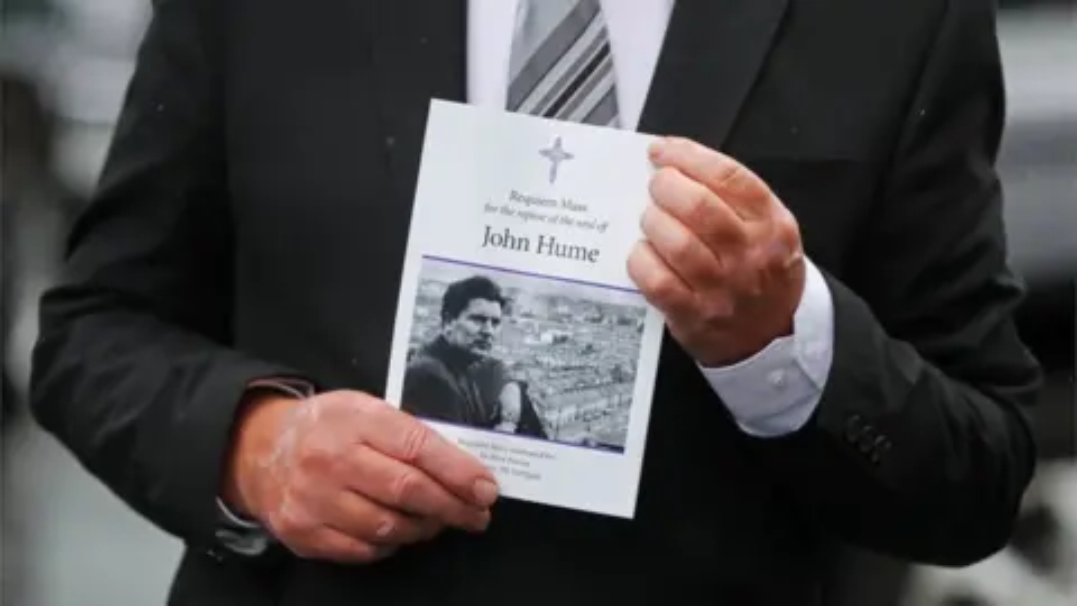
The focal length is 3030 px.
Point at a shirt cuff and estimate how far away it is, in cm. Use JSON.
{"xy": [784, 369], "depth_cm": 158.2}
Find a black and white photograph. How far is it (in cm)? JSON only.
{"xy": [523, 353], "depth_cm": 157.1}
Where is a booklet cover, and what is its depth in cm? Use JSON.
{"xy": [530, 304], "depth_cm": 157.1}
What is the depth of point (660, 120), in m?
1.62
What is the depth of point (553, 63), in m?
1.62
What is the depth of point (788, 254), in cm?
154.2
